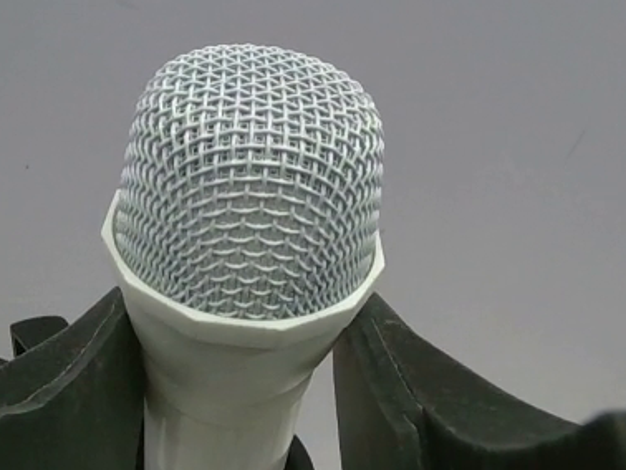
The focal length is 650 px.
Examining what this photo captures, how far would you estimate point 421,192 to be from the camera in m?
0.307

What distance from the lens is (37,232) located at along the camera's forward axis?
0.828ft

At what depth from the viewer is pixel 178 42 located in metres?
0.219

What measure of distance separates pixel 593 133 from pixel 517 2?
94 mm

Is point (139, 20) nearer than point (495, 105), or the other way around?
point (139, 20)

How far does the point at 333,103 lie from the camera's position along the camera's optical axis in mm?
99

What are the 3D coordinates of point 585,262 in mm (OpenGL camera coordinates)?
(160, -16, -390)

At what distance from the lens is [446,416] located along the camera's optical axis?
2.93 inches

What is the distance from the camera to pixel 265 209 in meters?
0.092

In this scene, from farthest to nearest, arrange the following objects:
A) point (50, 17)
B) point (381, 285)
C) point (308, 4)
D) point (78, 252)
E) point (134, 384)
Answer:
point (381, 285)
point (78, 252)
point (308, 4)
point (50, 17)
point (134, 384)

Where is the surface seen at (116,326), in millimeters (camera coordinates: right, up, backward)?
(-35, -16, -113)

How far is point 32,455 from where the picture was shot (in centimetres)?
7.3

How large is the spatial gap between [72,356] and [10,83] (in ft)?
0.480

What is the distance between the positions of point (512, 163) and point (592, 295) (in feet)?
0.489

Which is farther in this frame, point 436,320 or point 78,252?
point 436,320

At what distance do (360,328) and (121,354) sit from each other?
43 mm

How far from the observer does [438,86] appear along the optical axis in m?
0.269

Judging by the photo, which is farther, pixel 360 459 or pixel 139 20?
pixel 139 20

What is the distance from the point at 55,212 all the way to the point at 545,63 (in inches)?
8.37

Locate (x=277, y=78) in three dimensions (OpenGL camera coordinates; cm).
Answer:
(-0.6, 2.4, -9.9)

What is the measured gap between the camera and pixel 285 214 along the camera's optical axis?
93 mm

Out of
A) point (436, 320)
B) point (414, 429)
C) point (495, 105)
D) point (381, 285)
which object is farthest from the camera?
point (436, 320)

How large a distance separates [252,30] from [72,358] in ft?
0.521
